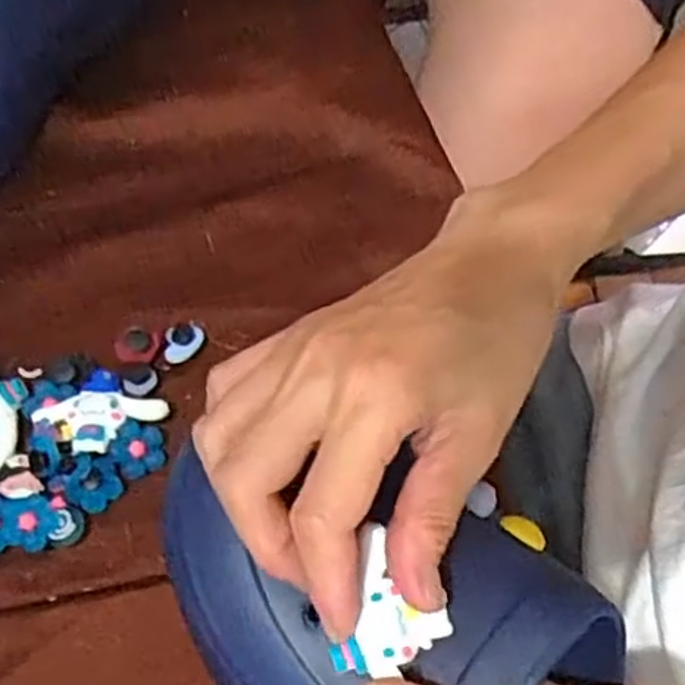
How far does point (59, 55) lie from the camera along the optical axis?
0.495 m

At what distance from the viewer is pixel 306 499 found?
0.250m

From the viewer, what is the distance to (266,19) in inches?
20.10

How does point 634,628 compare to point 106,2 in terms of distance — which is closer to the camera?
point 634,628

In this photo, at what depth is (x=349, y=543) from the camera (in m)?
0.248

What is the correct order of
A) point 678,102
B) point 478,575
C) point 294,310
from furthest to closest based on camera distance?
point 294,310 → point 678,102 → point 478,575

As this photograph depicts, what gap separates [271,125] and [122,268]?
0.354 feet

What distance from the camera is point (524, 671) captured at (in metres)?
0.260

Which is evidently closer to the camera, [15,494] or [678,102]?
[678,102]

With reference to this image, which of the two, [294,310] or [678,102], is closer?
[678,102]

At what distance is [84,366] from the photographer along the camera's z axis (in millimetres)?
419

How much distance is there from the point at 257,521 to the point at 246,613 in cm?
4.8

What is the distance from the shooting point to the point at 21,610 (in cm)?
37.3

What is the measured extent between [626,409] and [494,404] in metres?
0.210

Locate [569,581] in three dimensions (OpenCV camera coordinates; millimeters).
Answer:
(78, 82, 288)

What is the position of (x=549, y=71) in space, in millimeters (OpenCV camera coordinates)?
(123, -156, 555)

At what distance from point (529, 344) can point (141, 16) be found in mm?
334

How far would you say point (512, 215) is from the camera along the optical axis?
293 mm

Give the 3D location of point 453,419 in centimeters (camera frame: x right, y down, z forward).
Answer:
(3.4, 2.5, 26.8)

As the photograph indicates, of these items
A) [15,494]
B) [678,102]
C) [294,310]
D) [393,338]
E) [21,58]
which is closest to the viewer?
[393,338]

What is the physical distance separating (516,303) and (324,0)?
12.04 inches

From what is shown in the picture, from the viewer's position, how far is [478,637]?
10.48 inches

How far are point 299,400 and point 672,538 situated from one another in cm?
22.6
